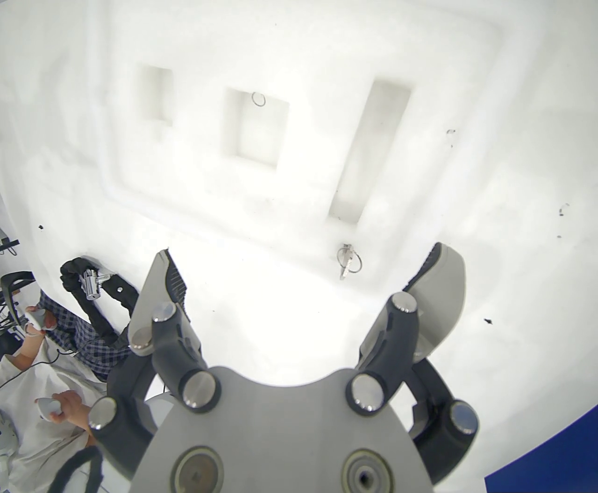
The image puts the point at (496,312) at a depth of 18.6 centimetres.
The point at (46,157) lies at roughly 31.0 centimetres from the camera.
The image puts the point at (280,369) at a depth of 32.6 centimetres.
Comparing how far the point at (176,346) and the point at (430,125) are from the camera, the farther is the point at (430,125).
